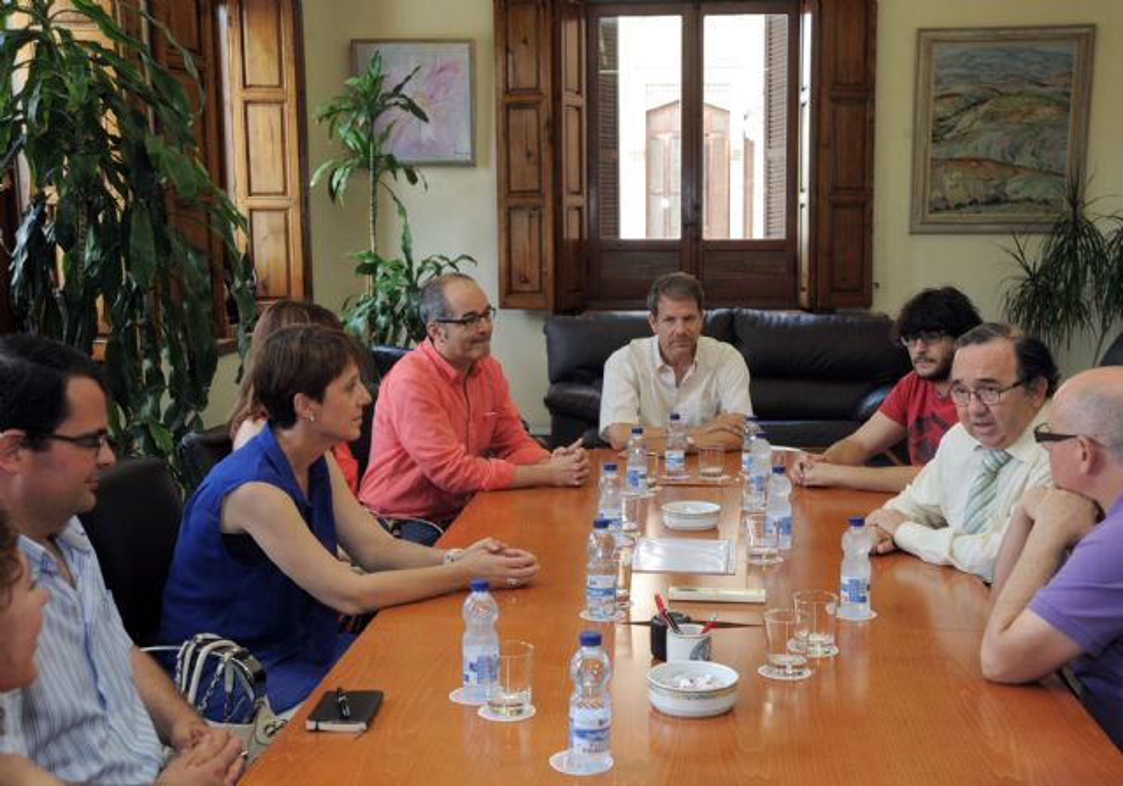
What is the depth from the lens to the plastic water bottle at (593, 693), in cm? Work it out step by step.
Edges: (587, 630), (590, 774)
True span across the view ≈ 18.4 cm
Apparent span = √((590 - 587)² + (774 - 630)²) = 144 px
Focal length ≈ 1160 px
Depth = focal length × true span / apparent span = 1160 × 18.4 / 144 = 148.2 cm
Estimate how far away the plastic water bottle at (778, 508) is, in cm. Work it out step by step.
Edges: (780, 464), (780, 549)
True span across the view ≈ 18.8 cm
Apparent span = 549 - 464 = 85 px
Depth = focal length × true span / apparent span = 1160 × 18.8 / 85 = 256.6 cm
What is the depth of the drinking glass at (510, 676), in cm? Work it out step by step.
Edges: (510, 641), (510, 722)
True span across the view ≈ 11.9 cm
Apparent span = 722 - 641 = 81 px
Depth = focal length × true span / apparent span = 1160 × 11.9 / 81 = 170.4 cm
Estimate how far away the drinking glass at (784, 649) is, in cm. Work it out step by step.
Edges: (784, 609), (784, 681)
True span across the view ≈ 11.3 cm
Apparent span = 681 - 609 = 72 px
Depth = focal length × true span / apparent span = 1160 × 11.3 / 72 = 182.1 cm
